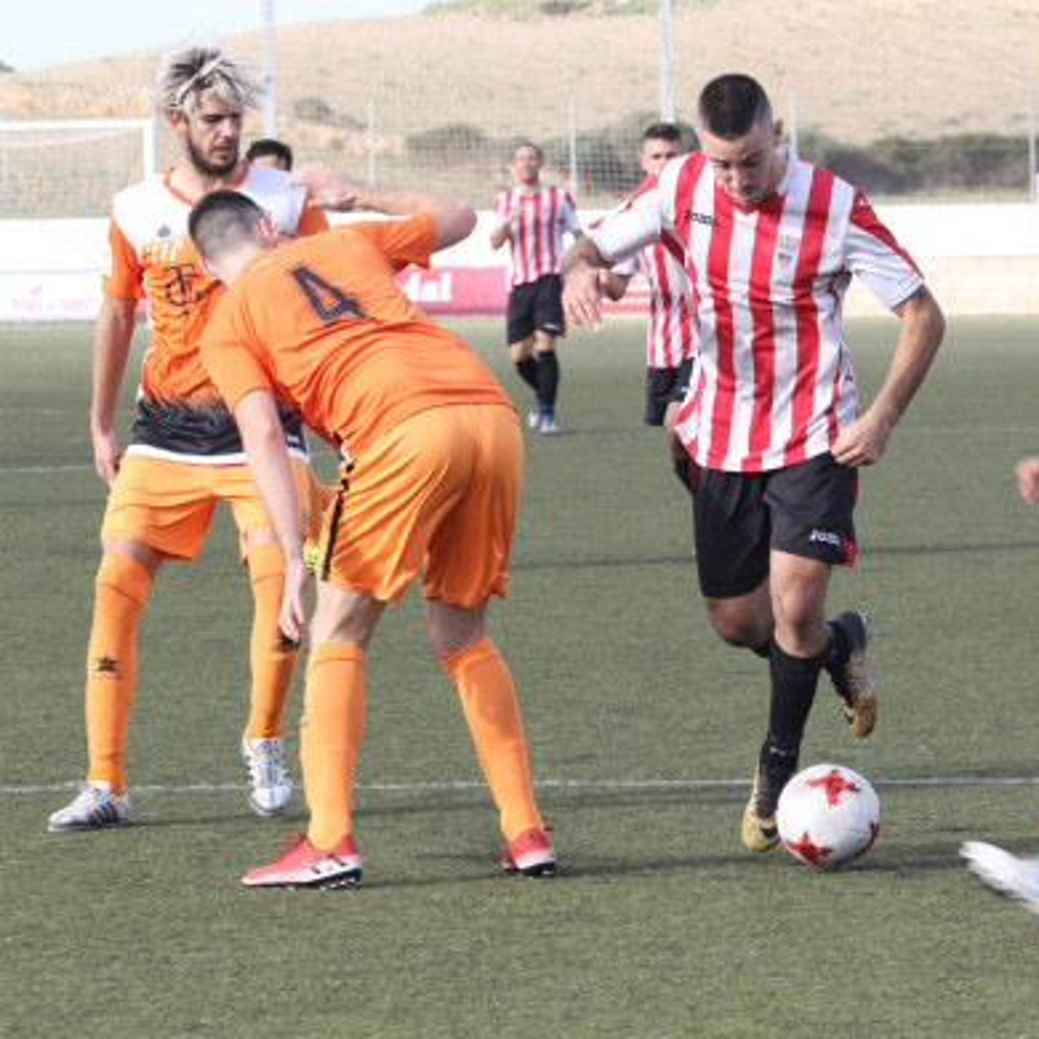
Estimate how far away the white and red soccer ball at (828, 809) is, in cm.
1056.2
